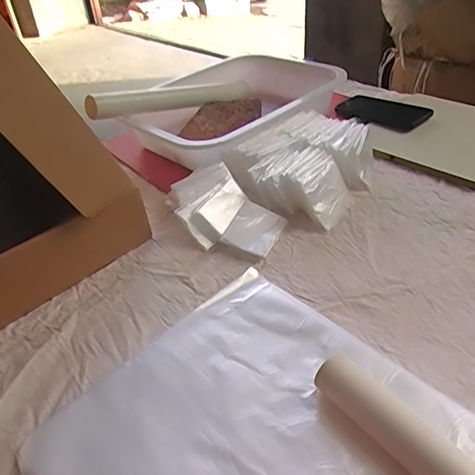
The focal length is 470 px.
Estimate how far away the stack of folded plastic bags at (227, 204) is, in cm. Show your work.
Edges: (183, 178), (268, 254)
True size ≈ 15.5 cm
Apparent size = √((268 − 183)² + (254 − 178)²) = 114 px
Distance from the camera = focal length × true size ÷ apparent size = 470 × 15.5 ÷ 114 = 63.9 cm
